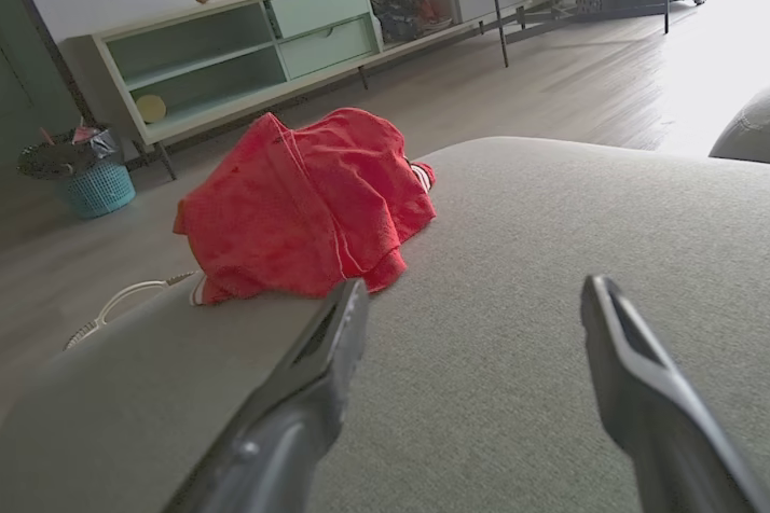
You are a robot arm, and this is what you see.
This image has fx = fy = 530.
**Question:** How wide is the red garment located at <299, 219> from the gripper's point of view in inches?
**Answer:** Close to 6.6 in.

